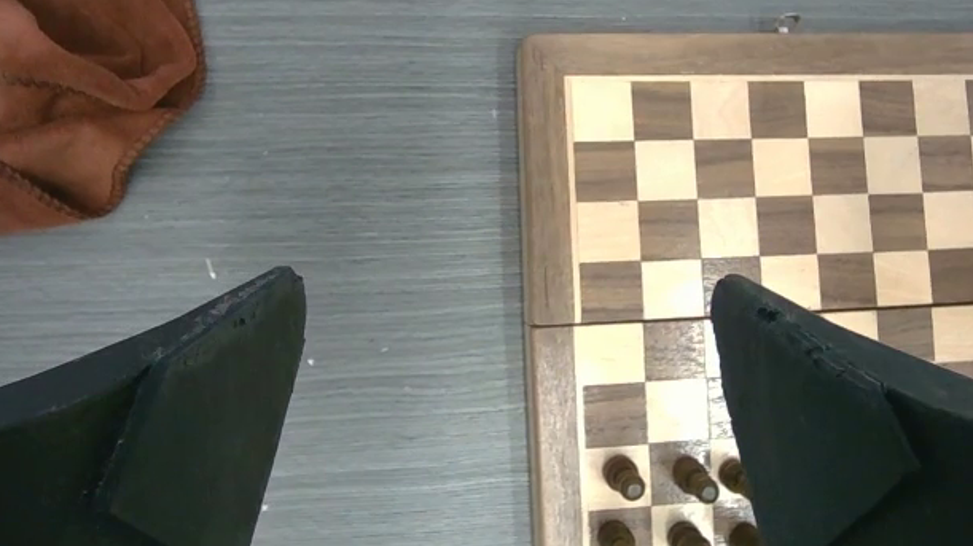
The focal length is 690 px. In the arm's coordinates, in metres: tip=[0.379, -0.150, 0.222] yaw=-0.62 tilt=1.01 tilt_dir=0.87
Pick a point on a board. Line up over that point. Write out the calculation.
Board: pixel (824, 164)
Going straight down, the gripper lands at: (461, 297)
Offset right in the picture ≈ 0.182 m
Offset up in the picture ≈ 0.066 m
Picture right, in the arm's axes = (cos(yaw), sin(yaw)) = (cos(-0.62), sin(-0.62)) = (0.814, -0.581)
Picture up, in the arm's axes = (-sin(yaw), cos(yaw)) = (0.581, 0.814)
Move = offset right × picture right + offset up × picture up = 0.182 × (0.814, -0.581) + 0.066 × (0.581, 0.814) = (0.186, -0.052) m
New position = tip + move = (0.379, -0.150) + (0.186, -0.052) = (0.565, -0.202) m
Distance to move = √(0.186² + (-0.052)²) = 0.193 m
Already lined up (within 0.02 m)? 0.193 ≥ 0.02, so no
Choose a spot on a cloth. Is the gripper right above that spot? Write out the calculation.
Cloth: pixel (23, 45)
Going straight down, the gripper lands at: (461, 297)
Offset right in the picture ≈ -0.177 m
Offset up in the picture ≈ 0.098 m
Picture right, in the arm's axes = (cos(yaw), sin(yaw)) = (cos(-0.62), sin(-0.62)) = (0.814, -0.581)
Picture up, in the arm's axes = (-sin(yaw), cos(yaw)) = (0.581, 0.814)
Move = offset right × picture right + offset up × picture up = -0.177 × (0.814, -0.581) + 0.098 × (0.581, 0.814) = (-0.087, 0.183) m
New position = tip + move = (0.379, -0.150) + (-0.087, 0.183) = (0.292, 0.033) m
Distance to move = √((-0.087)² + 0.183²) = 0.203 m
Lined up (within 0.02 m)? 0.203 ≥ 0.02, so no
